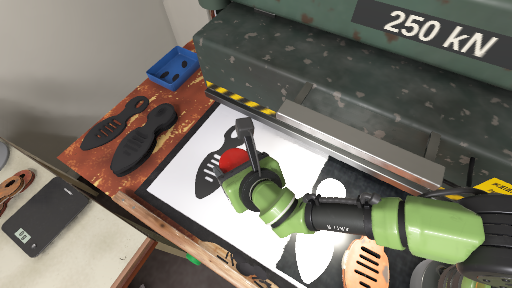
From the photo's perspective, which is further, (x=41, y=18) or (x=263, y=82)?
(x=41, y=18)

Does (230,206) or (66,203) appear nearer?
(230,206)

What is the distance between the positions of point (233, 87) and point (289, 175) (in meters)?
0.29

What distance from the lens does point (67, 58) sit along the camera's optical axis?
1332 millimetres

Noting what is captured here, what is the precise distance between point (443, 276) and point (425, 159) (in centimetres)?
27.8

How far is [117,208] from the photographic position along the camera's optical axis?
1.59 m

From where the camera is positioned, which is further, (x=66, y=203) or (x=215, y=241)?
(x=66, y=203)

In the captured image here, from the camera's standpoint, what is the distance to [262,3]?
560mm

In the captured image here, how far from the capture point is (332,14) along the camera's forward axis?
19.42 inches

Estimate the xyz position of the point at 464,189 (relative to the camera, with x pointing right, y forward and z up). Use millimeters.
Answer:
(192, 218, -42)

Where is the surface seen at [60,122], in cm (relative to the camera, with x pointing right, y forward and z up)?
(-119.9, 145.2, 13.2)

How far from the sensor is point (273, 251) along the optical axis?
1.873 ft

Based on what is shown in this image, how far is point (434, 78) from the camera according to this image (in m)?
0.47

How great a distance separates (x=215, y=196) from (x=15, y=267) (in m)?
0.74

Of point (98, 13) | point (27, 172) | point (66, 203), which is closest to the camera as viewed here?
point (66, 203)

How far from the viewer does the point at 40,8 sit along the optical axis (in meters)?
1.14

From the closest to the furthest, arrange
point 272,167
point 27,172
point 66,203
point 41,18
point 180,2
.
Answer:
point 272,167 < point 66,203 < point 27,172 < point 41,18 < point 180,2

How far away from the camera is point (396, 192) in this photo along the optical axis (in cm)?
63.6

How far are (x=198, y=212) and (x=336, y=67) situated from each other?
484 mm

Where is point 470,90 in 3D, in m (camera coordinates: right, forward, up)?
(0.413, 0.456, 0.103)

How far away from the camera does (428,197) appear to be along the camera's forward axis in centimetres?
22.7

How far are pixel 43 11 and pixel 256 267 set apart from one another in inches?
59.74

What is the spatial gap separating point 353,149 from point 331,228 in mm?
178
